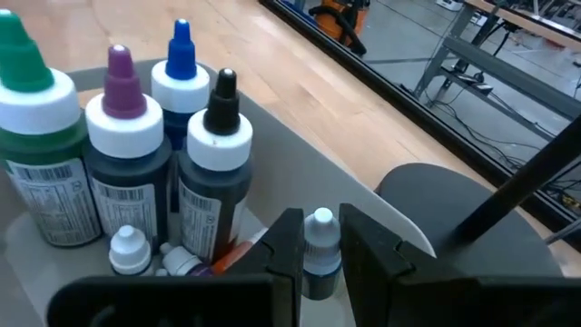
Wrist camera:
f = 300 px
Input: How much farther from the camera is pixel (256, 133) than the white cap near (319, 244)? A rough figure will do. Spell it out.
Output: Nine centimetres
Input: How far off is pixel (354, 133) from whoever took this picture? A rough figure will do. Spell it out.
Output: Thirty-four centimetres
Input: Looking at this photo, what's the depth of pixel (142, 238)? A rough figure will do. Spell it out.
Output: Fourteen centimetres
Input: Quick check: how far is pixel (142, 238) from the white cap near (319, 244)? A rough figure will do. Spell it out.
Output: Ten centimetres
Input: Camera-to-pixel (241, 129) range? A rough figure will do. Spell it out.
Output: Thirteen centimetres
